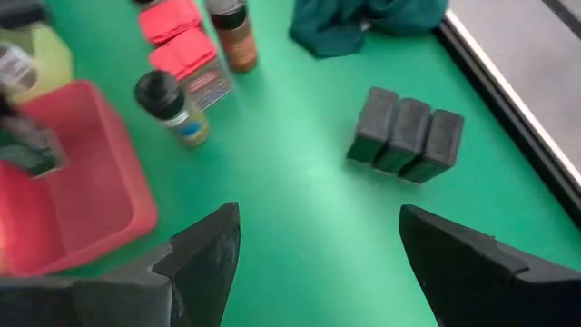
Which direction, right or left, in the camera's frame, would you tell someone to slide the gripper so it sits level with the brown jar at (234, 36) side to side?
left

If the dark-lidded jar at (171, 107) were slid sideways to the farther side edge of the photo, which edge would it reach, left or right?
right

